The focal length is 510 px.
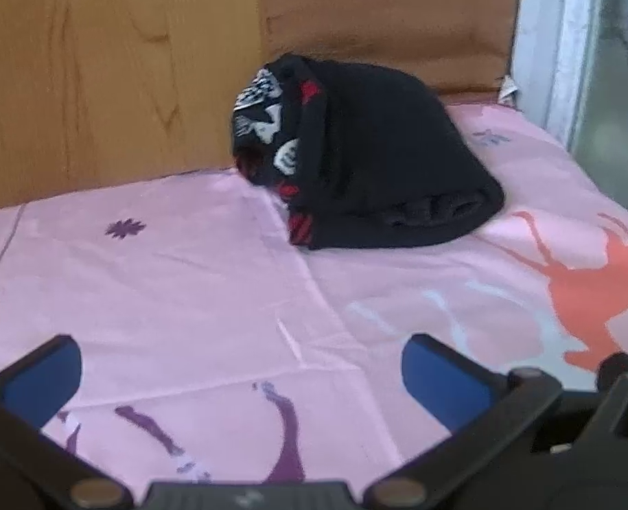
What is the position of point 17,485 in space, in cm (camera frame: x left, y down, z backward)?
(3.8, 3.2, -5.5)

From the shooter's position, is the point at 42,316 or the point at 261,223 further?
the point at 261,223

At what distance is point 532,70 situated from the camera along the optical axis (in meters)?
0.600

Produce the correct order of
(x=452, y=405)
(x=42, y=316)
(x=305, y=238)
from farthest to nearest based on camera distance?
1. (x=305, y=238)
2. (x=42, y=316)
3. (x=452, y=405)

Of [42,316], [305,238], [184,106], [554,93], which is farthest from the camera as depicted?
[554,93]

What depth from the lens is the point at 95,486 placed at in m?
0.060

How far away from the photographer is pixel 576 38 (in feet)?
1.786

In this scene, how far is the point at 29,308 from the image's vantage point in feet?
1.037

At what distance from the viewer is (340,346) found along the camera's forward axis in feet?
0.983

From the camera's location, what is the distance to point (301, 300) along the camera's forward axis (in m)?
0.333

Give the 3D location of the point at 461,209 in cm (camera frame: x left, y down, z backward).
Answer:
(-11.6, -3.4, -38.8)

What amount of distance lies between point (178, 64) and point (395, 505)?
0.454 m

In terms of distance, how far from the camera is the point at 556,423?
87 mm

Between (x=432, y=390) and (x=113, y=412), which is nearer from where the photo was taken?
(x=432, y=390)

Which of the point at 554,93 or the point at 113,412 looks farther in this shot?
the point at 554,93

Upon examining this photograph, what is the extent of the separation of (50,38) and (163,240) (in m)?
0.214

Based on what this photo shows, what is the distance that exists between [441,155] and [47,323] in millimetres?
309

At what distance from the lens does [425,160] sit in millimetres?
375

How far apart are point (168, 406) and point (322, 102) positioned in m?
0.234

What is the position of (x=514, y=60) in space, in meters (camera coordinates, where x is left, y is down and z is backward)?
(-0.271, -0.249, -0.605)

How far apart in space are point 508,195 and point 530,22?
0.956 feet

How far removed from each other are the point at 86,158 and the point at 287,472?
0.363 meters

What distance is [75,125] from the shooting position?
0.434 m
